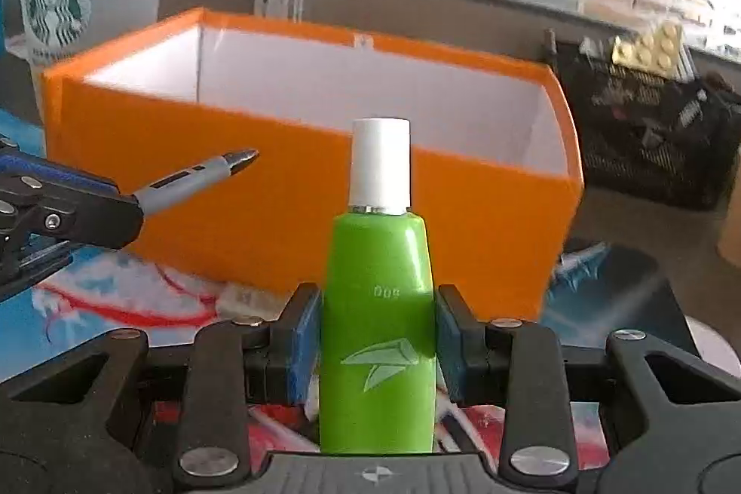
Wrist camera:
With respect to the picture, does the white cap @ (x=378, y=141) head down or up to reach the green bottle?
Down
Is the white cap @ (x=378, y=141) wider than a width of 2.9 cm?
No
